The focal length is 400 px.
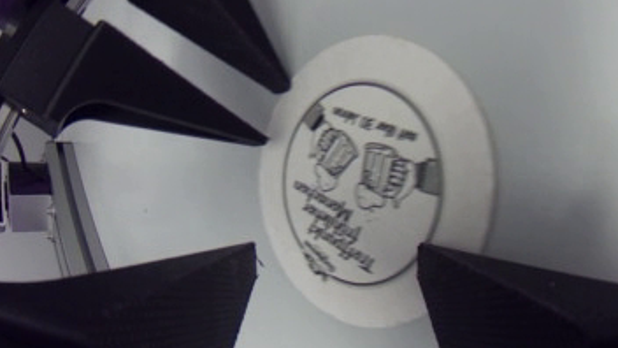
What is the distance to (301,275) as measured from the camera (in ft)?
0.521

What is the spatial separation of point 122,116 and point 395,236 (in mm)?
107

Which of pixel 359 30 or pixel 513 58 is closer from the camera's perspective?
pixel 513 58

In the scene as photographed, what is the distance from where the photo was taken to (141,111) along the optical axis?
0.364 feet

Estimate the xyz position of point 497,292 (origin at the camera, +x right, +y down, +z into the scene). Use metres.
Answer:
(0.037, 0.024, 0.072)

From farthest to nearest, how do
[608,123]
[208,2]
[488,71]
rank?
[208,2], [488,71], [608,123]

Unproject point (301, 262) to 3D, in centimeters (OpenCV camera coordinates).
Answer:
(-0.3, 3.6, 15.9)

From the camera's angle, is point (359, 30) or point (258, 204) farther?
point (258, 204)

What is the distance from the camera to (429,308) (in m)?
0.112

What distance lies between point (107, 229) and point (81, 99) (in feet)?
0.971

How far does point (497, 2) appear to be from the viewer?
3.93 inches

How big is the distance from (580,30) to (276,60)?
0.108 m

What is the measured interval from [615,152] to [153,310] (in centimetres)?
11.0

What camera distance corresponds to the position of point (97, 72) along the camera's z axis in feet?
0.316

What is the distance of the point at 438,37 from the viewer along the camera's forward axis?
11.5cm

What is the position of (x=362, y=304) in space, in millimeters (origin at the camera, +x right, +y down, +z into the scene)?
(19, 47, 138)

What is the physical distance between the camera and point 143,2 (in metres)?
0.142

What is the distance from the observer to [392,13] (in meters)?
0.126

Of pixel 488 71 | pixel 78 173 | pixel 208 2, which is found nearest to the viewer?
pixel 488 71

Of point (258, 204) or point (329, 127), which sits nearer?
point (329, 127)

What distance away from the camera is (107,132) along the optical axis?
343mm

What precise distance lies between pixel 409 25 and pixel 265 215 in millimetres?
99

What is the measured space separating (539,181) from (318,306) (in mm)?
96
